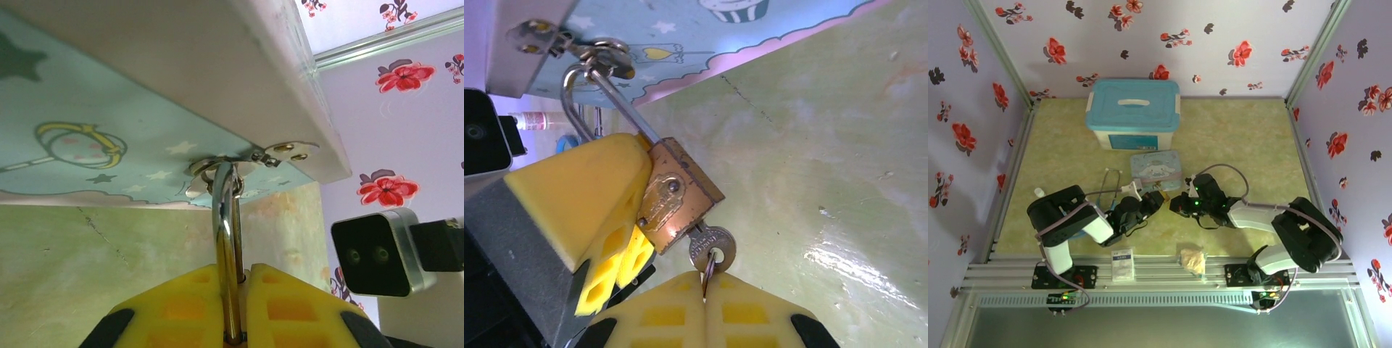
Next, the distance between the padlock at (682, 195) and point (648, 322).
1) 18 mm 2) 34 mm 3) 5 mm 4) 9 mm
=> 2) 34 mm
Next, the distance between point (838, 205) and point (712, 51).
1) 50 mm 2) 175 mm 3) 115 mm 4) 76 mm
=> 4) 76 mm
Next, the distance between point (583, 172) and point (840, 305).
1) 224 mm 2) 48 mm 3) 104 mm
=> 3) 104 mm
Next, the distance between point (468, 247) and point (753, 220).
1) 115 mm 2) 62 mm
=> 1) 115 mm
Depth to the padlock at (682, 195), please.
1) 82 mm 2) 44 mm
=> 1) 82 mm
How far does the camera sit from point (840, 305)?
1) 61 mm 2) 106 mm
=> 2) 106 mm
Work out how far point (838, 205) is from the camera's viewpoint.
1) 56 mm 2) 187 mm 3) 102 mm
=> 3) 102 mm
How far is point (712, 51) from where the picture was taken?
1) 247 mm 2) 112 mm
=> 2) 112 mm
